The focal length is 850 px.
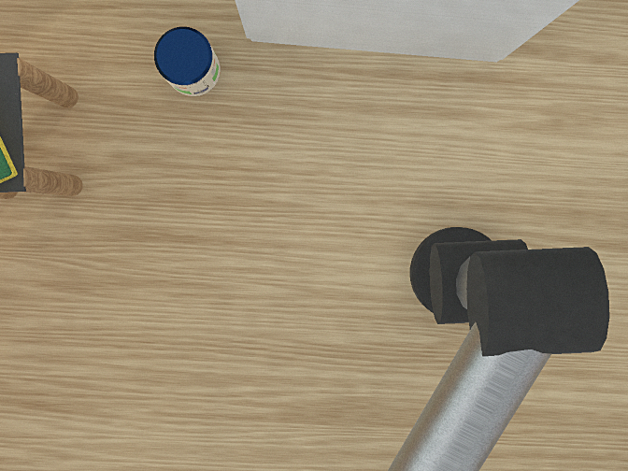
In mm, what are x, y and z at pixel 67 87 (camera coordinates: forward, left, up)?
(1138, 328, 197)

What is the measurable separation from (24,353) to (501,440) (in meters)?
0.68

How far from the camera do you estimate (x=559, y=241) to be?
1201 millimetres

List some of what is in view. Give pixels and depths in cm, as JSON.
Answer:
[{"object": "can", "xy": [187, 61], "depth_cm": 107.8}]

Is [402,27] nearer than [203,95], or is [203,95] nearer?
[402,27]

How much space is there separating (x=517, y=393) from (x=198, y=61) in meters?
0.57

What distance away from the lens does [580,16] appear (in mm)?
1194

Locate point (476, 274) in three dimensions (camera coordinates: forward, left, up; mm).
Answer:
(790, -150, -36)

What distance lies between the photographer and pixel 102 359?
1195 millimetres

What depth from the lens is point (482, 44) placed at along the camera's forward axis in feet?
3.56

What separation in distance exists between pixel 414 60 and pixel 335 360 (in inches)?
17.09

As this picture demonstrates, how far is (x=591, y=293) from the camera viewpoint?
74.5cm

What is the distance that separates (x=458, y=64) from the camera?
1.19m

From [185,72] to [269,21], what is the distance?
12.5 cm

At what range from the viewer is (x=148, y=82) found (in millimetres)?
1187

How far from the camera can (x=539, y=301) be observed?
0.74 m
